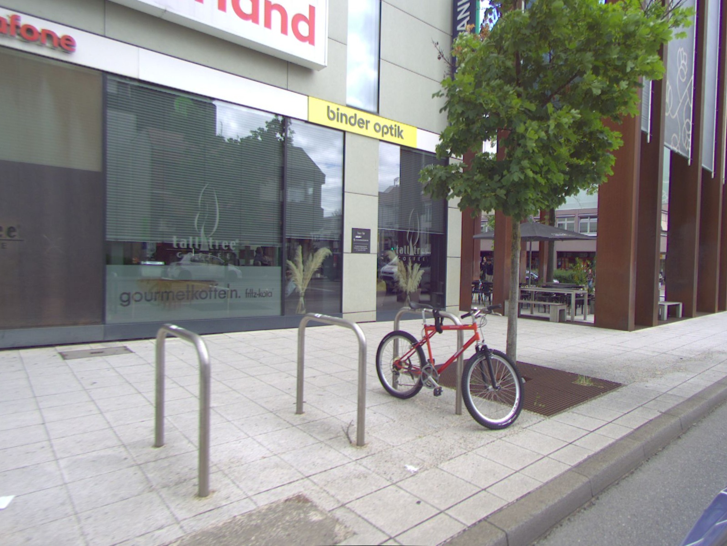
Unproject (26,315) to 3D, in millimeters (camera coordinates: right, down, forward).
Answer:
(-4577, 561, 6233)

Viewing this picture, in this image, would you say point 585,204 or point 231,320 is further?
point 585,204

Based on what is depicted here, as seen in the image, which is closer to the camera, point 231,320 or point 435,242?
point 231,320

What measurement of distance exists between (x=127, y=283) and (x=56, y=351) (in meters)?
1.33

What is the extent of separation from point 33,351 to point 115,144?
10.0ft

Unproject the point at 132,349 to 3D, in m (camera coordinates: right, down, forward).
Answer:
(-3.22, 1.02, 6.38)

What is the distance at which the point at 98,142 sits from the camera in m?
6.66

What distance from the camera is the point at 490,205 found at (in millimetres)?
5528

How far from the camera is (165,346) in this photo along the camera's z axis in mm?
6660

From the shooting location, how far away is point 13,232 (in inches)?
240

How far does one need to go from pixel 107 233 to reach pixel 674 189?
1506 cm

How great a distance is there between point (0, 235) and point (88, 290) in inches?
48.5

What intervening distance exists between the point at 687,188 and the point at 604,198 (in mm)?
5272

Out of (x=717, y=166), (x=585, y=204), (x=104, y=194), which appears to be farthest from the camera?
(x=585, y=204)

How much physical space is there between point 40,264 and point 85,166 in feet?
4.80

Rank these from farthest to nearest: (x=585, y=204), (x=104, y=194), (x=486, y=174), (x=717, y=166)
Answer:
(x=585, y=204) → (x=717, y=166) → (x=104, y=194) → (x=486, y=174)

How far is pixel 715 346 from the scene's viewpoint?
8.00m

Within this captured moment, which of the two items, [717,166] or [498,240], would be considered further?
[717,166]

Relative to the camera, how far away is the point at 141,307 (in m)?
7.13

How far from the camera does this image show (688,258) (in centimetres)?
1329

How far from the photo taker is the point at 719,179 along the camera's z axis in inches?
588

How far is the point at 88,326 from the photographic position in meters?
6.63

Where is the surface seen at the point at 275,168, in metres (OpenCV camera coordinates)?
(-1.66, -1.89, 8.51)
